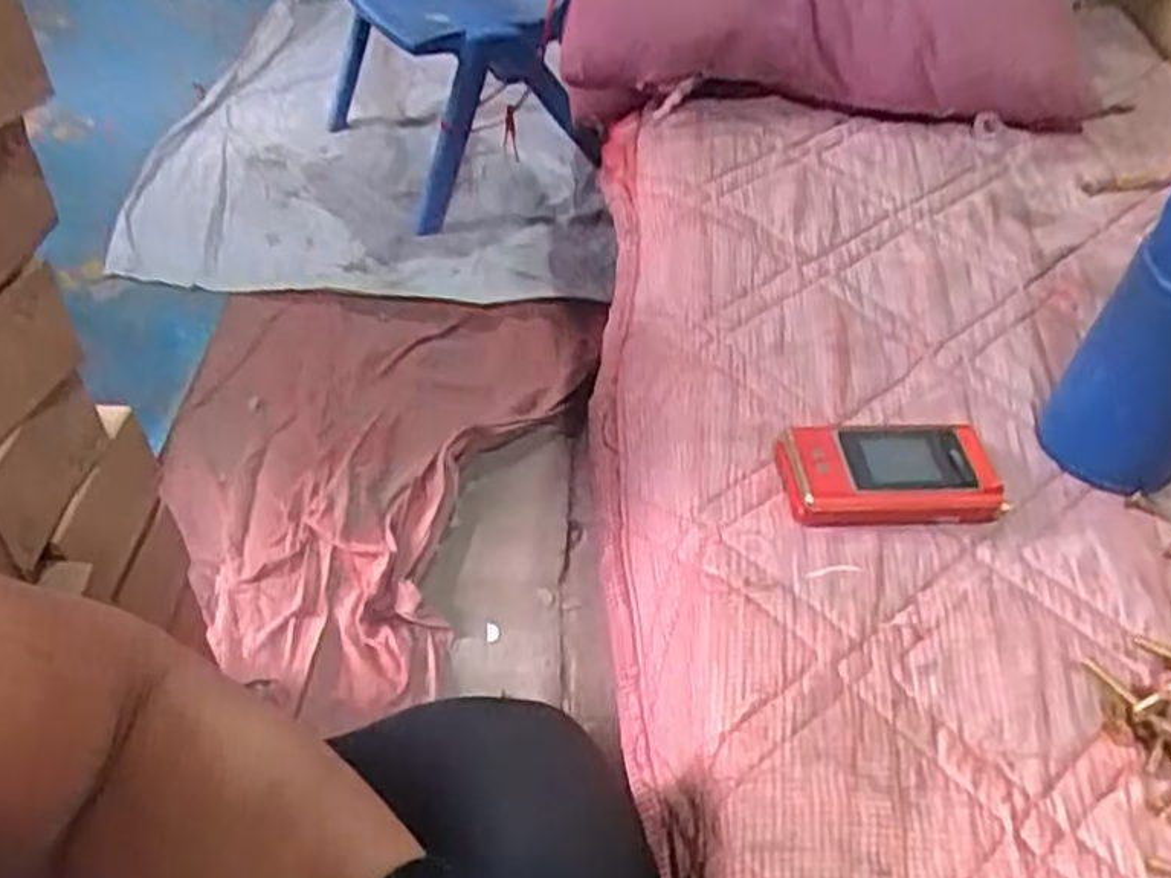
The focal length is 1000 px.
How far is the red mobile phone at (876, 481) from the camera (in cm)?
50.4
